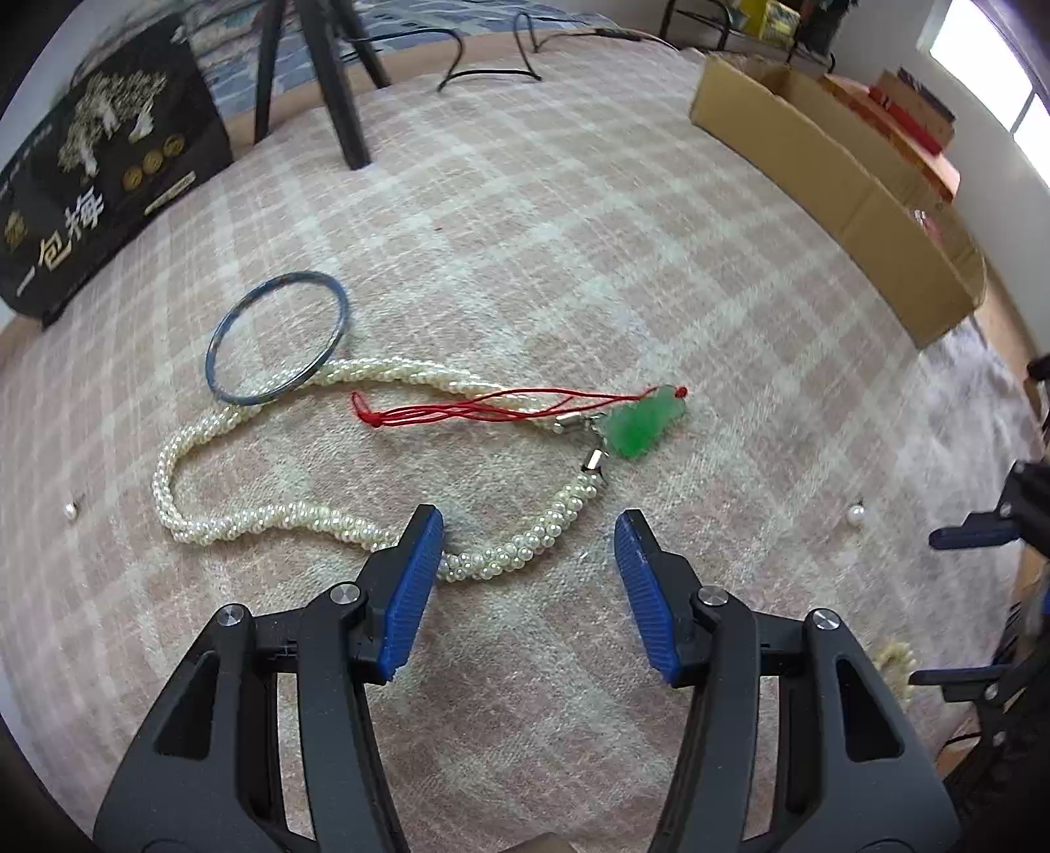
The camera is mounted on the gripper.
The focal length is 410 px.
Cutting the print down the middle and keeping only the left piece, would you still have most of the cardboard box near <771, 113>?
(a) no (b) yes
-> a
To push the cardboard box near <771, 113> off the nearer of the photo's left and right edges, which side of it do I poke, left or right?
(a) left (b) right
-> a
